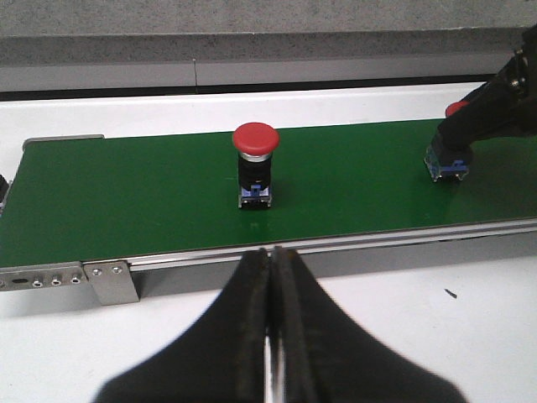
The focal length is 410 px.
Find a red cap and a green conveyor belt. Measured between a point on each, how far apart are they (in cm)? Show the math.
Red cap: pixel (254, 138), depth: about 31.0 cm
Green conveyor belt: pixel (94, 199), depth: about 37.5 cm
Offset across the image: about 15.5 cm
Depth offset = 37.5 - 31.0 = 6.5 cm
Straight-line distance = sqrt(offset across the image^2 + depth offset^2) = sqrt(15.5^2 + 6.5^2) = 16.8 cm
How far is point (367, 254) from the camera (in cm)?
43.1
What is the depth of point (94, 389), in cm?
33.0
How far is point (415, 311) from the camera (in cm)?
39.1
